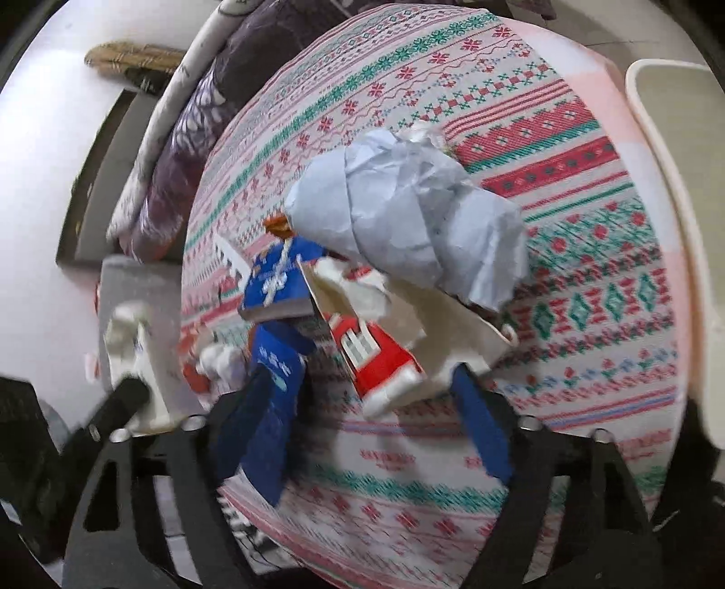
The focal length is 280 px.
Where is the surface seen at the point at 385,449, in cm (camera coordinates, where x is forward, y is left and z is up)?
(15.3, -1.4, -9.4)

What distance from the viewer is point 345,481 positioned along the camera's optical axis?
0.170 meters

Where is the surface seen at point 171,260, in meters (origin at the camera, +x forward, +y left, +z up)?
(1.184, 0.989, 0.184)

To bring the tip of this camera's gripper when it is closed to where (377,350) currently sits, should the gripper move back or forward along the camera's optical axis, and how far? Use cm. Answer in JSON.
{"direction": "back", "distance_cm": 3.2}

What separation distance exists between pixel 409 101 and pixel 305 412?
0.799ft

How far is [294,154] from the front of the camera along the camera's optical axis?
0.238 m

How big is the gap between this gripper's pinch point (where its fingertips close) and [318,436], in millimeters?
98

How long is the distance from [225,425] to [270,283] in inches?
5.15

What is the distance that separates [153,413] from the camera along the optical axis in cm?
10.2

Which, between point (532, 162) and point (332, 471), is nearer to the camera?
point (532, 162)

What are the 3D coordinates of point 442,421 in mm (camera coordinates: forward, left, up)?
(133, -42, -66)

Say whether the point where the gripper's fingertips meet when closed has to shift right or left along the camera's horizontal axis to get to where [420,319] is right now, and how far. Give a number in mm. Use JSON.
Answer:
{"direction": "right", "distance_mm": 22}

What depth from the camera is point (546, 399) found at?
10.1cm

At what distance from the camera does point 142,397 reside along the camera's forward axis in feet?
0.325

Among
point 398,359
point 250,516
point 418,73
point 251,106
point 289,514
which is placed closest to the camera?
point 398,359

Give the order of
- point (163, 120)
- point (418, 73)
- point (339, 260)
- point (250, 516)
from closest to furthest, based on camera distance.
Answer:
point (339, 260) → point (418, 73) → point (250, 516) → point (163, 120)

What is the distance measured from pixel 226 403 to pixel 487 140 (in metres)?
0.175

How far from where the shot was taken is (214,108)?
0.394 m

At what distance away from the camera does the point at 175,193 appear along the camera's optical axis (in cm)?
62.7

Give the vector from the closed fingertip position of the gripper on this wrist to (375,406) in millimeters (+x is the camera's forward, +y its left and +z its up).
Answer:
(-34, -3, -3)

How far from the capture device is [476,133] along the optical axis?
0.130m

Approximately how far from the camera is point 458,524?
0.114 metres

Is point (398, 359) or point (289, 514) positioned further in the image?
point (289, 514)

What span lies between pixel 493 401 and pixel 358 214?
76mm

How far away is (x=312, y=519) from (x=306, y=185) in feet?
0.855

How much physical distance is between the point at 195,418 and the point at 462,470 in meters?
0.129

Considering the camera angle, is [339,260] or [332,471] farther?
[332,471]
